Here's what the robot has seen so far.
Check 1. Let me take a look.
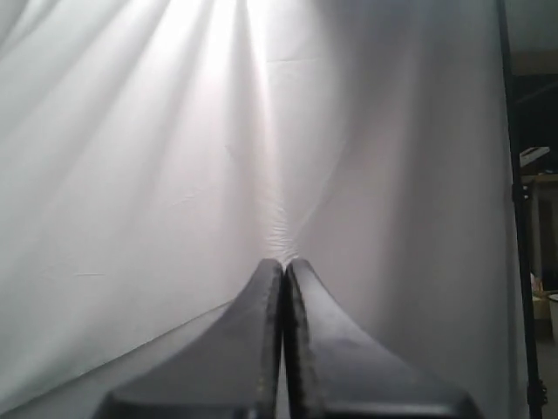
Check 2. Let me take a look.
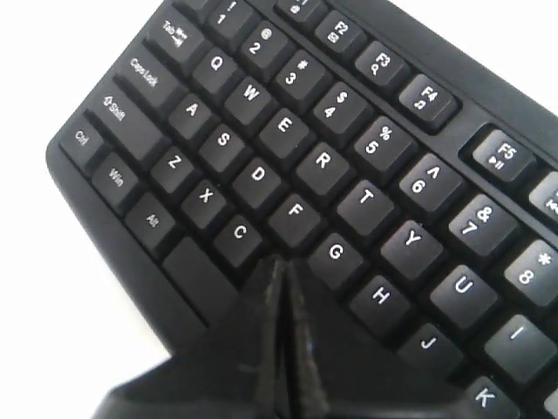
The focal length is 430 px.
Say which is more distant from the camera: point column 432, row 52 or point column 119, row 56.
Point column 119, row 56.

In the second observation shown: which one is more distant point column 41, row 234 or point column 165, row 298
Point column 41, row 234.

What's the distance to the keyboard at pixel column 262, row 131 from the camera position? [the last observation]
Approximately 153 millimetres.

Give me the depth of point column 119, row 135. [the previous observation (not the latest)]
That's 887 millimetres.

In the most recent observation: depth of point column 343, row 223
Around 141 millimetres.

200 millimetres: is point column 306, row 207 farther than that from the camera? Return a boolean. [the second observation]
False

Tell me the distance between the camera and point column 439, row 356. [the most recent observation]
Looks like 125 millimetres.

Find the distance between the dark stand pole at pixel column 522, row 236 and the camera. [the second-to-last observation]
930 millimetres, roughly.

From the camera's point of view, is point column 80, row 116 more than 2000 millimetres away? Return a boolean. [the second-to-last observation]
False

